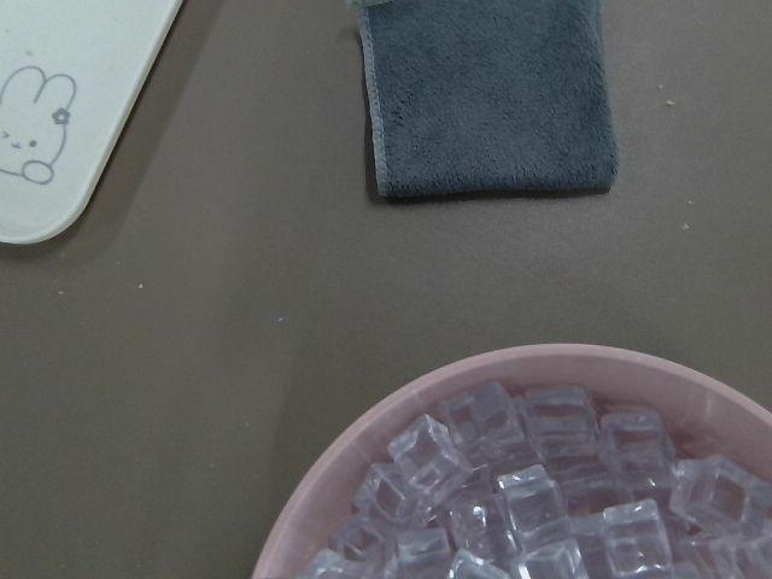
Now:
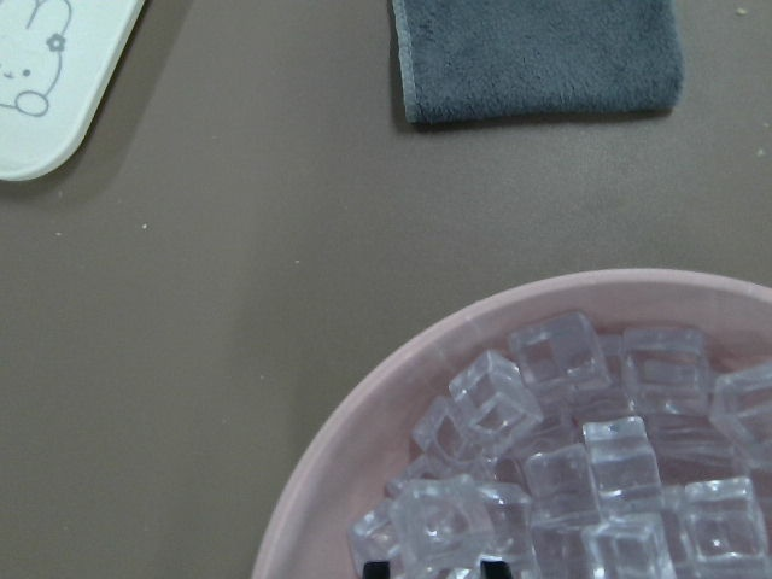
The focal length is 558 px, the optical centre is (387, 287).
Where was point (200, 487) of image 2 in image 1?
[189, 527]
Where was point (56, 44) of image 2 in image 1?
[61, 117]
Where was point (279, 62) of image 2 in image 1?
[265, 139]
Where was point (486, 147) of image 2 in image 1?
[449, 219]
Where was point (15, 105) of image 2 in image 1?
[21, 173]
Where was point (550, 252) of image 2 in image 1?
[505, 313]
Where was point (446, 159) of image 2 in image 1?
[414, 229]
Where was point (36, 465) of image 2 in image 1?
[36, 507]
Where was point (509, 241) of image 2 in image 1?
[469, 303]
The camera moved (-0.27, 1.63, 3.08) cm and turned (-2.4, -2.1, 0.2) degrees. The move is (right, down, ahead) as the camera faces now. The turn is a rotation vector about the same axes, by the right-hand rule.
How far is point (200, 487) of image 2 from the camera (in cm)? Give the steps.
In image 1: (189, 527)
Lens distortion: small
Without the rotation = (189, 527) rotated by (2.4, 2.1, -0.2) degrees = (216, 498)
Shift in x = 216 − 200 = 16 px
Pixels from centre = 216 − 387 = -171 px
Depth = (focal length × move right − pixels from centre × move ahead) / shift = (558 × (-0.27) − (-171) × 3.08) / 16 = (-150.66 − (-526.68)) / 16 = 376.02 / 16 = 23.5 cm
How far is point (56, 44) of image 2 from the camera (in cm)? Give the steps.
In image 1: (61, 117)
Lens distortion: small
Without the rotation = (61, 117) rotated by (2.4, 2.1, -0.2) degrees = (83, 96)
Shift in y = 96 − 44 = 52 px
Pixels from centre = 96 − 287 = -191 px
Depth = (focal length × move down − pixels from centre × move ahead) / shift = (558 × 1.63 − (-191) × 3.08) / 52 = (909.54 − (-588.28)) / 52 = 1497.82 / 52 = 28.8 cm
